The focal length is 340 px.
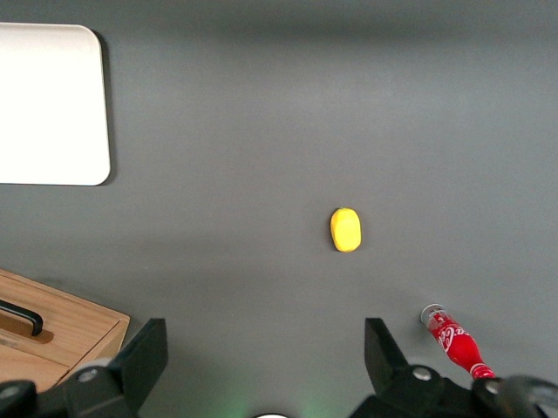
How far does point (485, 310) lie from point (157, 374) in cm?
70.8

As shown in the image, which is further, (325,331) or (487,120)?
(325,331)

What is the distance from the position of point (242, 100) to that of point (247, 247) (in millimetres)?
266

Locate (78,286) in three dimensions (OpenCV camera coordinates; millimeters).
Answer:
(-397, 150, 648)

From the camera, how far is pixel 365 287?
649 mm

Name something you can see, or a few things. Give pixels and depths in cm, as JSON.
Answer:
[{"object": "bottle", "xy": [456, 342], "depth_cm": 54.0}]

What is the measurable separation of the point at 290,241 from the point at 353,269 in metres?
0.132

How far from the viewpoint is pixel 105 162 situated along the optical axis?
597mm

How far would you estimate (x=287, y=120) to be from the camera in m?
0.585

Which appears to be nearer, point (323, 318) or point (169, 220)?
point (169, 220)

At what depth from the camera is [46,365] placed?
484 millimetres

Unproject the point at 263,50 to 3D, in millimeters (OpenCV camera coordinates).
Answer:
(-33, -267, 562)

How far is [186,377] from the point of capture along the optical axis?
688 millimetres

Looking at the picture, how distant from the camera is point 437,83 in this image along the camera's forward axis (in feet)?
1.879

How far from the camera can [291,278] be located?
644 millimetres

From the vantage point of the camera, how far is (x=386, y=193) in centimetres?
61.2

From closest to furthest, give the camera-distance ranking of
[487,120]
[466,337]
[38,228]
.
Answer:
1. [466,337]
2. [487,120]
3. [38,228]

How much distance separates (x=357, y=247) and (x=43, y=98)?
618mm
